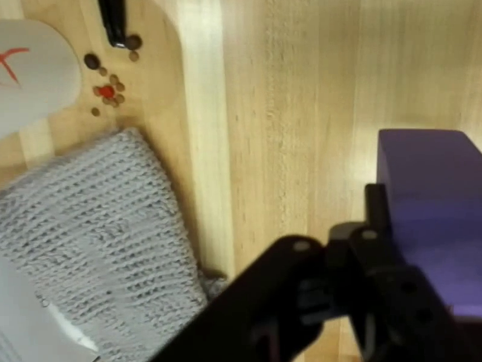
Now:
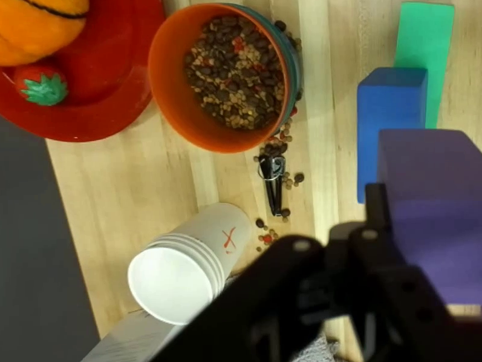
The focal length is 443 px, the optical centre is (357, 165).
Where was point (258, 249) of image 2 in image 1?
[96, 114]
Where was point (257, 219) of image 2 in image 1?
[87, 53]
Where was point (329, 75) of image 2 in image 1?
out of view
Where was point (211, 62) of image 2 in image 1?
out of view
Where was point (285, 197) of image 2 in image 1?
[131, 10]
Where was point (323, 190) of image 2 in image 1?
out of view
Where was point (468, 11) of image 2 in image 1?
out of view
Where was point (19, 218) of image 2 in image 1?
out of view
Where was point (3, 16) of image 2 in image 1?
out of view
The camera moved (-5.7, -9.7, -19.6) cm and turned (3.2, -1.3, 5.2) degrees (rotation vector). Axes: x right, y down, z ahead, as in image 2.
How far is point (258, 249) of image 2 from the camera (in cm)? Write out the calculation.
Same point in image 1: (96, 114)
Lens distortion: small
With the camera's turn undone = (96, 114) rotated by (-3.2, 1.3, -5.2) degrees = (108, 162)
Shift in x = 108 - 258 = -150 px
Pixels from centre = 108 - 357 = -249 px
Depth = (focal length * move right - pixels from centre * move ahead) / shift = (443 * (-5.7) - (-249) * (-19.6)) / (-150) = (-2525.1 - 4880.4) / (-150) = -7405.5 / (-150) = 49.4 cm
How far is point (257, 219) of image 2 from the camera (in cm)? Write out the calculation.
Same point in image 1: (87, 53)
Lens distortion: small
With the camera's turn undone = (87, 53) rotated by (-3.2, 1.3, -5.2) degrees = (96, 104)
Shift in x = 96 - 257 = -161 px
Pixels from centre = 96 - 357 = -261 px
Depth = (focal length * move right - pixels from centre * move ahead) / shift = (443 * (-5.7) - (-261) * (-19.6)) / (-161) = (-2525.1 - 5115.6) / (-161) = -7640.7 / (-161) = 47.5 cm
